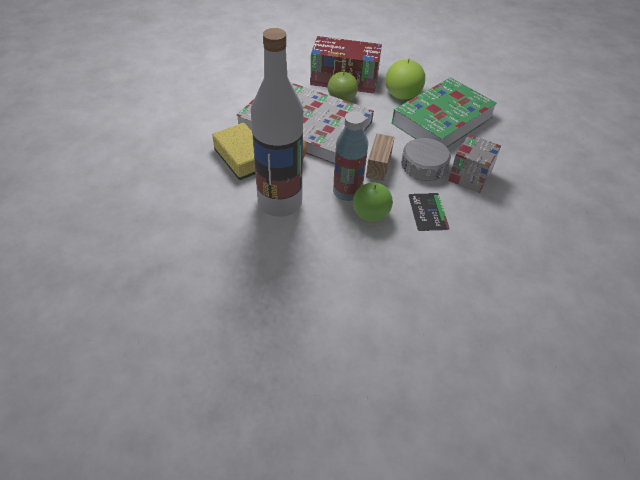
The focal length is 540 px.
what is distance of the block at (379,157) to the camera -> The depth of the block at (379,157) is 36.7 inches.
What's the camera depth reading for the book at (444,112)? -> From the lens, the book at (444,112) is about 40.7 inches away.
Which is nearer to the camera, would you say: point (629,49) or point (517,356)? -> Between point (629,49) and point (517,356), the one more in the foreground is point (517,356).
